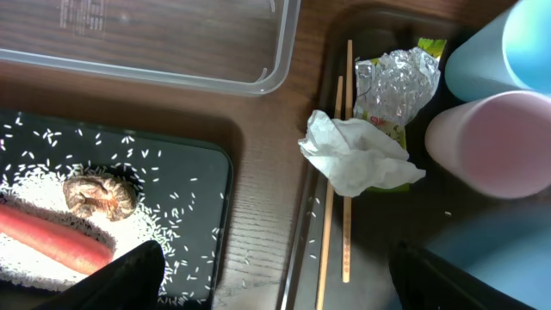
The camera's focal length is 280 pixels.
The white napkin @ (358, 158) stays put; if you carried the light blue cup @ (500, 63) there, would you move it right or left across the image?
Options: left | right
left
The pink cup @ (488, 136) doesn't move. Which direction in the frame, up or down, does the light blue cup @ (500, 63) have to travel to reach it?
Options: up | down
down
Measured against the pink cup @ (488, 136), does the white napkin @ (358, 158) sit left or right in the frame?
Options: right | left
left
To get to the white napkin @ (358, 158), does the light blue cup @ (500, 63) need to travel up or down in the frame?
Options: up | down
down
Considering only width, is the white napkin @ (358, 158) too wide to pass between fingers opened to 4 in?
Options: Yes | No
No
